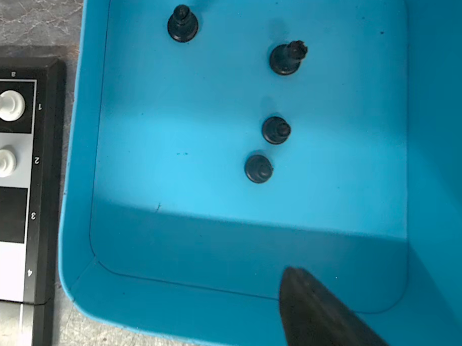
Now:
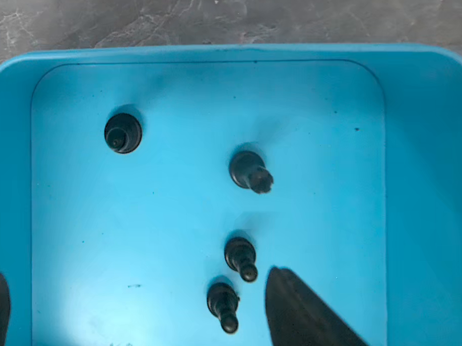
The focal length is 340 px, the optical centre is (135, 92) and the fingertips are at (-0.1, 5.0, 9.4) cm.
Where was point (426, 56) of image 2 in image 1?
out of view
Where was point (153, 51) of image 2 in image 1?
out of view
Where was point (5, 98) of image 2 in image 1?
out of view
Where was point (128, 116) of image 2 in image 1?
[189, 10]
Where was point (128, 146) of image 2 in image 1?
[187, 36]
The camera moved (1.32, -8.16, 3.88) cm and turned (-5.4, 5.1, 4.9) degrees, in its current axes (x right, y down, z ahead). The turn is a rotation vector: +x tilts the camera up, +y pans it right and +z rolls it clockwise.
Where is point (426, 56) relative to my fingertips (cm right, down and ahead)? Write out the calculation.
Same point in image 1: out of view, so can't triangulate
Depth ≈ 12.0 cm
Right of the camera = (x - centre x) * depth / focal length = (426 - 135) * 12.0 / 340 = 10.3 cm
Down from the camera = (y - centre y) * depth / focal length = (56 - 92) * 12.0 / 340 = -1.3 cm
From the fingertips = (right, down, depth) - fingertips = (10.3, -1.3, 12.0) - (-0.1, 5.0, 9.4) = (10.4, -6.3, 2.6) cm
Would the fingertips close on that exact spot? no
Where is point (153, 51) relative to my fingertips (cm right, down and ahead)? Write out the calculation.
Same point in image 1: out of view, so can't triangulate
Depth ≈ 12.3 cm
Right of the camera = (x - centre x) * depth / focal length = (153 - 135) * 12.3 / 340 = 0.7 cm
Down from the camera = (y - centre y) * depth / focal length = (51 - 92) * 12.3 / 340 = -1.5 cm
From the fingertips = (right, down, depth) - fingertips = (0.7, -1.5, 12.3) - (-0.1, 5.0, 9.4) = (0.8, -6.5, 2.9) cm
Would the fingertips close on that exact spot? no
